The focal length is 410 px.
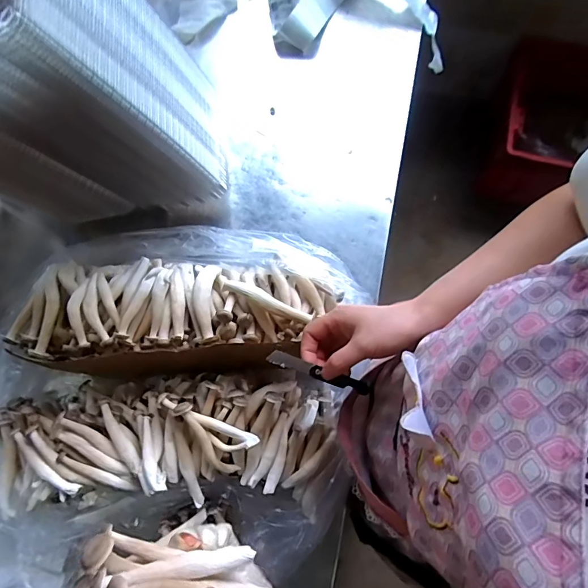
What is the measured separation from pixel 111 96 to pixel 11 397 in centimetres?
41.0

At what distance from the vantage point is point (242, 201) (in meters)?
0.632

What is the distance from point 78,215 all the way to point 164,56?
0.252 metres

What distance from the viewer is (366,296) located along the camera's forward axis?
1.761ft

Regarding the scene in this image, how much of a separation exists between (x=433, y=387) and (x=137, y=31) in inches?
17.77

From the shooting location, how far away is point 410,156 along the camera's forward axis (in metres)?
1.388

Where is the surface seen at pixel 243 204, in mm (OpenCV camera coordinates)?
(-78, -138, 632)

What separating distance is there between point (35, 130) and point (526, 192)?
1313 mm

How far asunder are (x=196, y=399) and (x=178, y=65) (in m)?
0.407

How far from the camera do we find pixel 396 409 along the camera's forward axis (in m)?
0.429

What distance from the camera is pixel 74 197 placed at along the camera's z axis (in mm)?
535

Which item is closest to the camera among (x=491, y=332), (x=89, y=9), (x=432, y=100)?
(x=491, y=332)

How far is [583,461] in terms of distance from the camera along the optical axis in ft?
0.647

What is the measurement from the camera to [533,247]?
37.7 centimetres

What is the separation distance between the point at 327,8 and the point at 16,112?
549mm

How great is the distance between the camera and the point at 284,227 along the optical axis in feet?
2.030

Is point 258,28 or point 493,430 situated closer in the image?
point 493,430

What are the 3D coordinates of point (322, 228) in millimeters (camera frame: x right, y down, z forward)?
(43, -99, 620)

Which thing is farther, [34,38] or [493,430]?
[34,38]

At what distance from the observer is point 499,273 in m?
0.385

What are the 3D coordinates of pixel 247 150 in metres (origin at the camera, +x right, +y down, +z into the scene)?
(-0.073, -0.226, 0.644)

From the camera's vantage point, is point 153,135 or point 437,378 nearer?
point 437,378

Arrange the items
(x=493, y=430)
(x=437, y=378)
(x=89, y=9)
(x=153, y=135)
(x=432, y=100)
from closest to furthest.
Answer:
(x=493, y=430)
(x=437, y=378)
(x=89, y=9)
(x=153, y=135)
(x=432, y=100)
